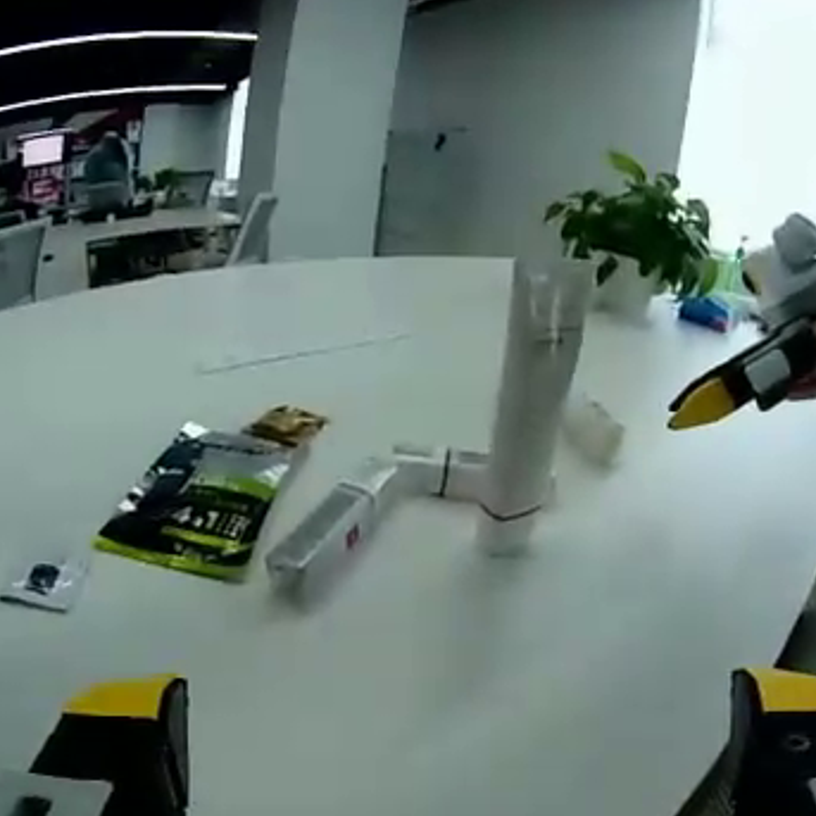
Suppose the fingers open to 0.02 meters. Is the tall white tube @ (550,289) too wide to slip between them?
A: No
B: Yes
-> B
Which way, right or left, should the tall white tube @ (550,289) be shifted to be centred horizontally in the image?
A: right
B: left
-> B
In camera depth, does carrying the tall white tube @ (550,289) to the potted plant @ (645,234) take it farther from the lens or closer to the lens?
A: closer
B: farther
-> B
